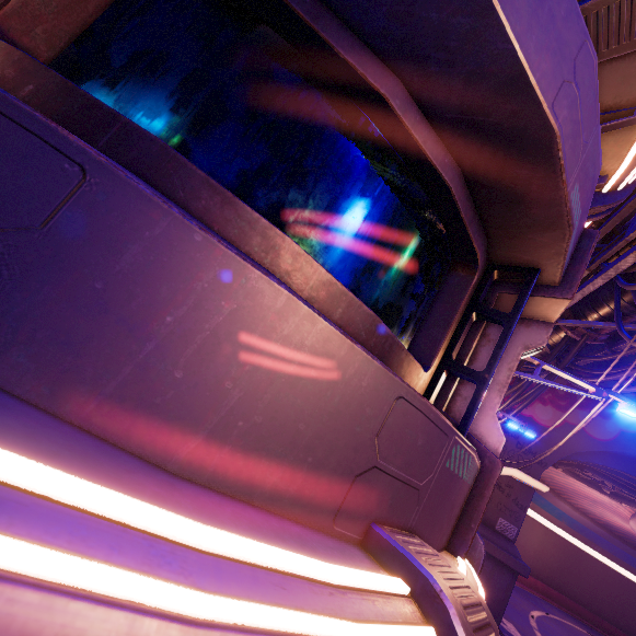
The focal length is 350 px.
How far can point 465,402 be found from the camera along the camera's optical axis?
338 centimetres

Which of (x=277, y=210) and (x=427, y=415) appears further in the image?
(x=277, y=210)

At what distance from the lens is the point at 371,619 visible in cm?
100

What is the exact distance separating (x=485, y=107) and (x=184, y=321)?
79.8 inches

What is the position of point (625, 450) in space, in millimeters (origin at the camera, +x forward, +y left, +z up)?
(18637, -16006, -6869)

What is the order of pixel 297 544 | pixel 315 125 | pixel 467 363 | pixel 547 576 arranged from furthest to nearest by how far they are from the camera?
pixel 547 576, pixel 467 363, pixel 315 125, pixel 297 544

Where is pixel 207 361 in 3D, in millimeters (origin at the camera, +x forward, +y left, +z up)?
(1086, 343, -134)

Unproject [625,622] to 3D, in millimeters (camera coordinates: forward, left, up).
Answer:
(48591, -41054, -40573)

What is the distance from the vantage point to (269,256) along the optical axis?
5.59ft

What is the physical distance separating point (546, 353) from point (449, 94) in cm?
1322

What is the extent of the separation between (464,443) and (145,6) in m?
3.07

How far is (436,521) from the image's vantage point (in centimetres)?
196

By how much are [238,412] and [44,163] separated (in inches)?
35.4

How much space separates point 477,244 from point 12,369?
282 cm

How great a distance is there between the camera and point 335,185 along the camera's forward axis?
6.79 feet

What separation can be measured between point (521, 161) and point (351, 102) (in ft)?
3.65

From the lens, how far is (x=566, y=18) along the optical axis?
1.88 metres

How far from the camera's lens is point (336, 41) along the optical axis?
6.09 feet

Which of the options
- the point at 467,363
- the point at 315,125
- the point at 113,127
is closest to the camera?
the point at 113,127

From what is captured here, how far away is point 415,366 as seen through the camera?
250 cm

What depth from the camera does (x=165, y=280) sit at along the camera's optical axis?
1.05 metres

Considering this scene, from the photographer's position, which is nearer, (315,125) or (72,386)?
(72,386)

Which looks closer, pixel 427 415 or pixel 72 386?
pixel 72 386
